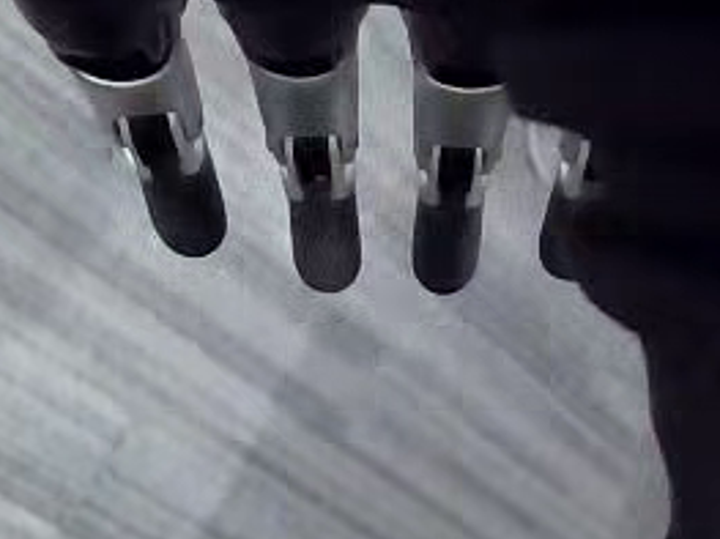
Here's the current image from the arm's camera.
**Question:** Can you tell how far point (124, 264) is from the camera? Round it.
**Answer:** 65 centimetres

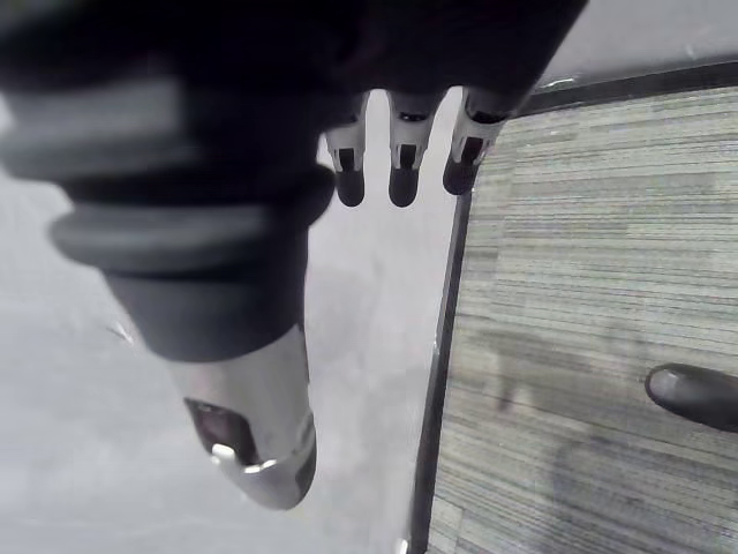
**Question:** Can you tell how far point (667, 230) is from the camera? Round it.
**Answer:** 49 centimetres

